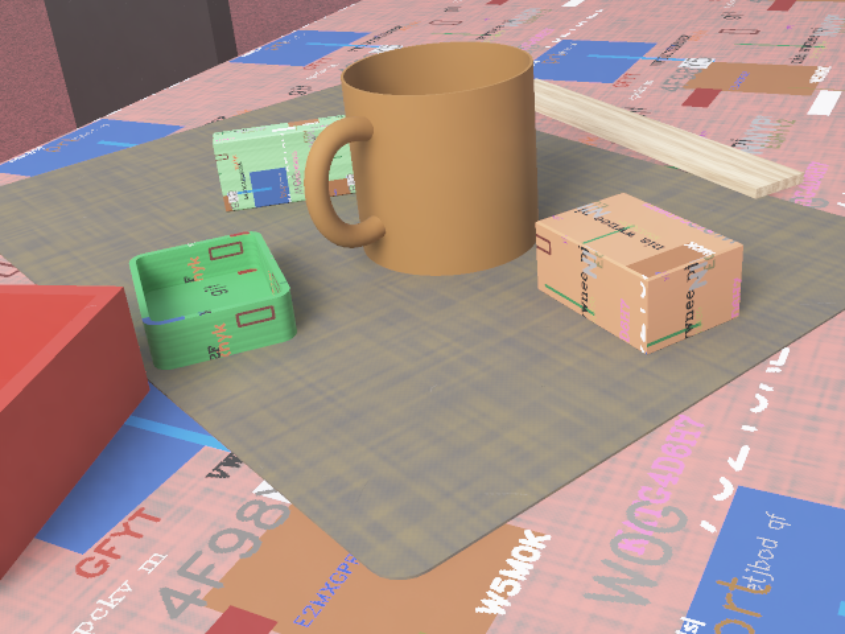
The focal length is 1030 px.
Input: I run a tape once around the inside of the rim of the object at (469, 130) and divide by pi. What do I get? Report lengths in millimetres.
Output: 79
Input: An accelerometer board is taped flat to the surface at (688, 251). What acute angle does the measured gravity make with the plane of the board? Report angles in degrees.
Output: 90
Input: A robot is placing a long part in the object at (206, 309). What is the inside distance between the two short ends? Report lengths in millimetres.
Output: 64
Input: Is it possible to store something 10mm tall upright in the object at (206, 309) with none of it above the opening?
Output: Yes.
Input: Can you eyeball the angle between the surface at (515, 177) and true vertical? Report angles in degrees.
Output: 0
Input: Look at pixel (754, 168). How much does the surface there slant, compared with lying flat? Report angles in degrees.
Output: 0
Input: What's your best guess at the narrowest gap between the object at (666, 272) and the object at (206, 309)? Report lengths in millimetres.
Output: 98
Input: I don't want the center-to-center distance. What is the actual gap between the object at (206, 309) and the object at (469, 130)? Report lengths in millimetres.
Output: 21
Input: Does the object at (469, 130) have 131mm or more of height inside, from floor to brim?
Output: No.
